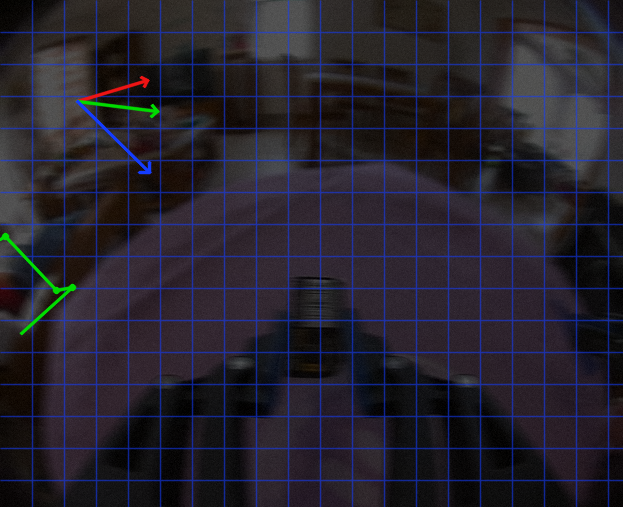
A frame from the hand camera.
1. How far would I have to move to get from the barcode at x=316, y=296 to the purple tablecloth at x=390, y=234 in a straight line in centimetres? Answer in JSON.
{"estimate_cm": 13.5}
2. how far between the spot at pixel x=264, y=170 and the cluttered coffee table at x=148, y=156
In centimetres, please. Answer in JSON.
{"estimate_cm": 93.9}
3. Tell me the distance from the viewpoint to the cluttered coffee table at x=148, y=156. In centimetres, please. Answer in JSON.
{"estimate_cm": 113.0}
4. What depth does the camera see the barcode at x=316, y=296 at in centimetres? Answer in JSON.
{"estimate_cm": 12.8}
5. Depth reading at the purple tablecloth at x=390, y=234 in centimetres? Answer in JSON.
{"estimate_cm": 23.1}
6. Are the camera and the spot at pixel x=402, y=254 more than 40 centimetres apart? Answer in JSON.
{"estimate": false}
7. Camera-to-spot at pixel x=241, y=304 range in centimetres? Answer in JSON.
{"estimate_cm": 17.2}
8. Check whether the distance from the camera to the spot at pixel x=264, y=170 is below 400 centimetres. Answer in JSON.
{"estimate": true}
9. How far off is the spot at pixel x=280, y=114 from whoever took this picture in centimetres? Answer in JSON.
{"estimate_cm": 273.2}
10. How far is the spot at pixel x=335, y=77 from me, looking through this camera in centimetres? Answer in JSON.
{"estimate_cm": 139.2}
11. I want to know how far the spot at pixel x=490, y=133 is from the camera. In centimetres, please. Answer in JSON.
{"estimate_cm": 186.1}
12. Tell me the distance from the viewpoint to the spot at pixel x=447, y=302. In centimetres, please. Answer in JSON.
{"estimate_cm": 17.8}
